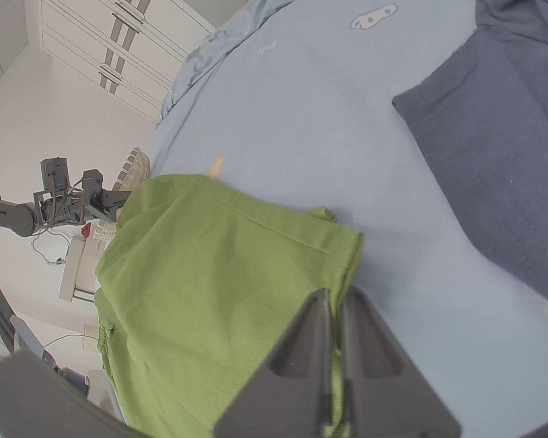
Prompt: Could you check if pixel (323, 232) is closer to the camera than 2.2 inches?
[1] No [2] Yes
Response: [1]

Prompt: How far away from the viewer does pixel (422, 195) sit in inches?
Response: 3 inches

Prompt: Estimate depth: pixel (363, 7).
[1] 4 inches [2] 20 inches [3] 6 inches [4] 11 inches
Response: [3]

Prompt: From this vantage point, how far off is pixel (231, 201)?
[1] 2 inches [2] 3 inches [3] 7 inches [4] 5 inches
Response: [3]

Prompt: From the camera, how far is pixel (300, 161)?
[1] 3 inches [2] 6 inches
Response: [2]

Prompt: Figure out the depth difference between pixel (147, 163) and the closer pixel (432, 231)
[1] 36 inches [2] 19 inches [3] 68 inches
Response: [2]

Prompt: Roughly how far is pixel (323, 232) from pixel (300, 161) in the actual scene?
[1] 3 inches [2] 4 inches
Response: [1]

